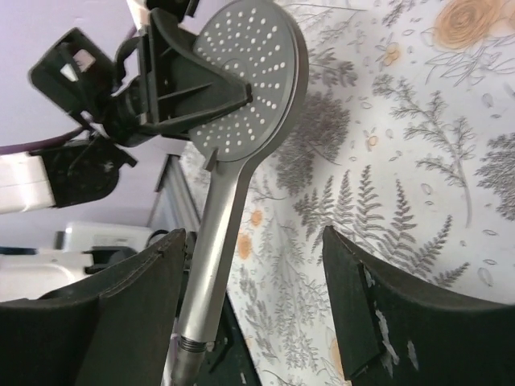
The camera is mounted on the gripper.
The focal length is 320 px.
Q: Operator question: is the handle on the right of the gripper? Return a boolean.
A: false
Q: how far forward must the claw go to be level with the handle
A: 40 mm
